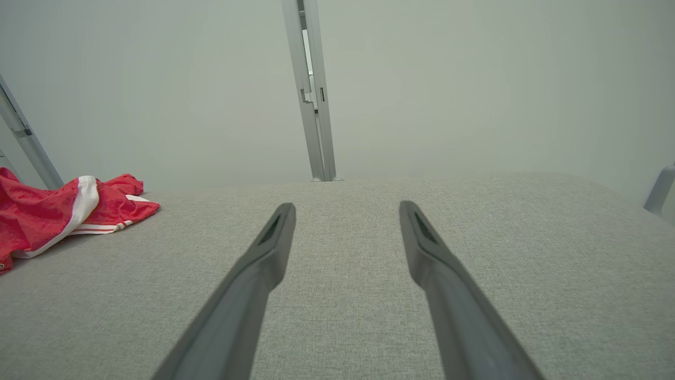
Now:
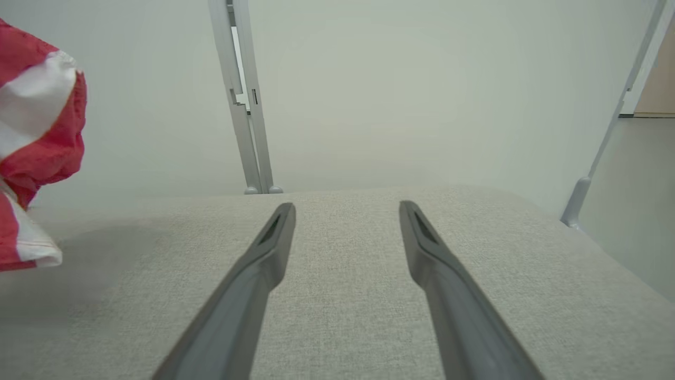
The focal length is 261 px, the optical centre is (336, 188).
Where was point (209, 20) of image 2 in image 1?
[283, 26]
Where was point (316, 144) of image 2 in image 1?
[377, 136]
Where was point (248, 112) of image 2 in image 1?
[315, 110]
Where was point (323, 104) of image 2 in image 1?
[385, 97]
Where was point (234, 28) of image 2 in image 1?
[305, 31]
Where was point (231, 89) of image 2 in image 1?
[301, 89]
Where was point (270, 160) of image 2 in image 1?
[334, 152]
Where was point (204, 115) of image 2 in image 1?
[277, 113]
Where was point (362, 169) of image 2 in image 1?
[422, 159]
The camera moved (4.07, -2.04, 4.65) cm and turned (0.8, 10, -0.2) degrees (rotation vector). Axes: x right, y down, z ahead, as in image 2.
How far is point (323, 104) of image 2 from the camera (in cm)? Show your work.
Same point in image 1: (385, 97)
Lens distortion: small
Without the rotation = (385, 97) rotated by (-0.8, -10, 0.2) degrees = (339, 103)
Parallax in x = 339 - 323 = 16 px
Pixels from centre = 339 - 336 = 3 px
Depth = (focal length · move right - pixels from centre · move ahead) / parallax = (261 · 4.07 - 3 · 4.65) / 16 = (1062.27 - 13.95) / 16 = 1048.32 / 16 = 65.5 cm
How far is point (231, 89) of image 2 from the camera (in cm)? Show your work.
Same point in image 1: (301, 89)
Lens distortion: small
Without the rotation = (301, 89) rotated by (-0.8, -10, 0.2) degrees = (254, 89)
Parallax in x = 254 - 231 = 23 px
Pixels from centre = 254 - 336 = -82 px
Depth = (focal length · move right - pixels from centre · move ahead) / parallax = (261 · 4.07 - (-82) · 4.65) / 23 = (1062.27 - (-381.3)) / 23 = 1443.57 / 23 = 62.8 cm
